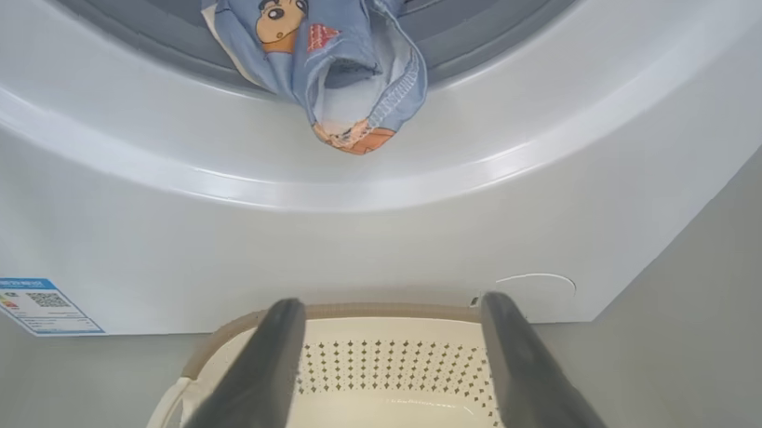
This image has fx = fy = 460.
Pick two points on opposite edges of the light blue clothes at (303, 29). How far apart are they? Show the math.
Real size ≈ 9.3 cm
Edge pixels: (214, 39), (398, 19)
Size in pixels = sqrt((398 - 214)^2 + (39 - 19)^2) = 185 px
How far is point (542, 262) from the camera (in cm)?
40.2
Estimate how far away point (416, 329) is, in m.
0.393
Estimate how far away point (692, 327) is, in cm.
56.0
